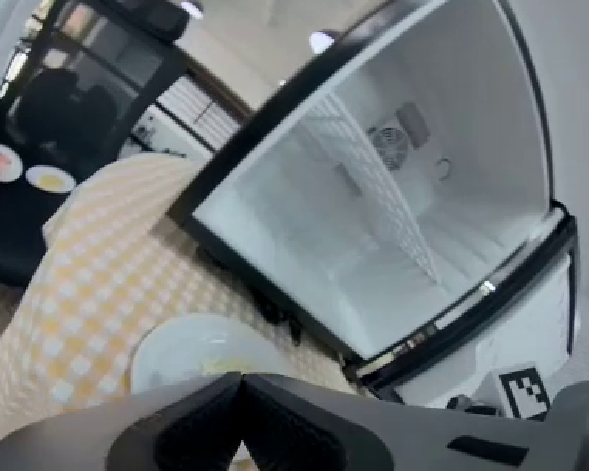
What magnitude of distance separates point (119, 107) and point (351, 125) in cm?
79.4

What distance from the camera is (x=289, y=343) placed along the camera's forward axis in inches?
12.28

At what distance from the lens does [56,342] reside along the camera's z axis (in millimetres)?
83

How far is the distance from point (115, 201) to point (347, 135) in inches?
11.17

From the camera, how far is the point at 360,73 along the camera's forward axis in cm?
37.1

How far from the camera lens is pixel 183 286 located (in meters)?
0.216

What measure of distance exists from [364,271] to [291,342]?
264 millimetres

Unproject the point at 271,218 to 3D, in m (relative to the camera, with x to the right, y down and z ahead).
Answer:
(-0.042, -0.032, 0.430)

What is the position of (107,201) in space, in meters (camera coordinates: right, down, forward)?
(-0.198, -0.042, 0.201)

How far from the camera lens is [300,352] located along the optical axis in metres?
0.320

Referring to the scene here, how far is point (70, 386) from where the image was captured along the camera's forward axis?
74 millimetres

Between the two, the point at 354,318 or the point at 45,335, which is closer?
the point at 45,335

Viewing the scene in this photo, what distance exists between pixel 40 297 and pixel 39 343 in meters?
0.034

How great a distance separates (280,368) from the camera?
243mm

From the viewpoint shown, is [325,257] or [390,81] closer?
[390,81]

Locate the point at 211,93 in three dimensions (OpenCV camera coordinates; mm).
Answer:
(-307, -584, 835)

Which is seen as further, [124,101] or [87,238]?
[124,101]

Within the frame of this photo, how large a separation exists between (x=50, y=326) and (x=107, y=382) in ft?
0.167

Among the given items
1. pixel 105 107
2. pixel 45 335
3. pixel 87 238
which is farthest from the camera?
pixel 105 107

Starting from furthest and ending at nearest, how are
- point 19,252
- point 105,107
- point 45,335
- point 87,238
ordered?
1. point 105,107
2. point 19,252
3. point 87,238
4. point 45,335

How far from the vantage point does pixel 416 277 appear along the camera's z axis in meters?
0.425

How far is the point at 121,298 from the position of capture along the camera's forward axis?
14.4 centimetres

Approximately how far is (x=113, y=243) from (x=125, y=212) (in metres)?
0.059
